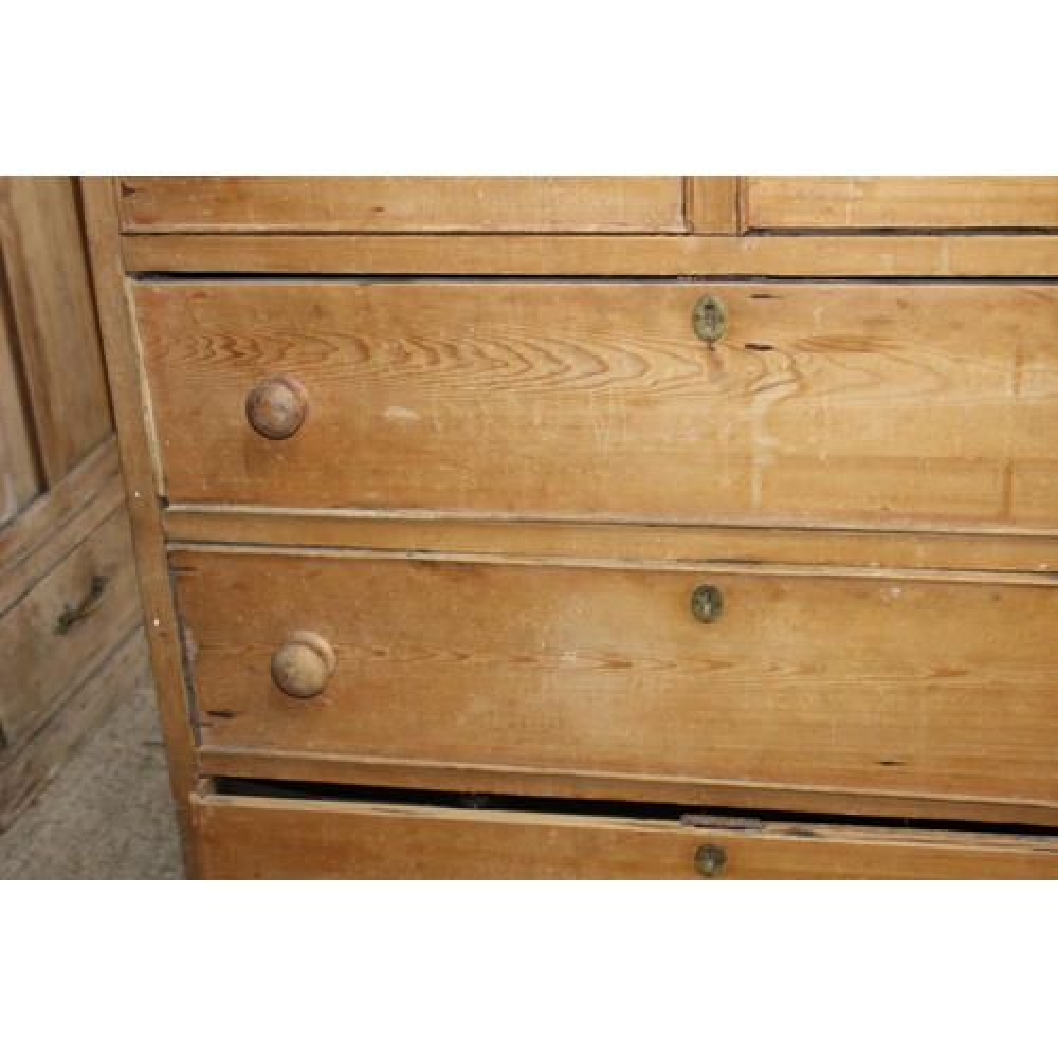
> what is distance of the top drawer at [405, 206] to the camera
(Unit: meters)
The top drawer at [405, 206] sits about 1.717m away.
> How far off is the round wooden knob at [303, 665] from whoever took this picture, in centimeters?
183.3cm from the camera.
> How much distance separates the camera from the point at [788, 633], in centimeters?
180.9cm, roughly.
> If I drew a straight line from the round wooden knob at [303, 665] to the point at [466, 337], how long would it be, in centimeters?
~30.3cm
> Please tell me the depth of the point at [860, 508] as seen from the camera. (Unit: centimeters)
Somewhere near 175.7cm.
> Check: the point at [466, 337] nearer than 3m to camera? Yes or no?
yes
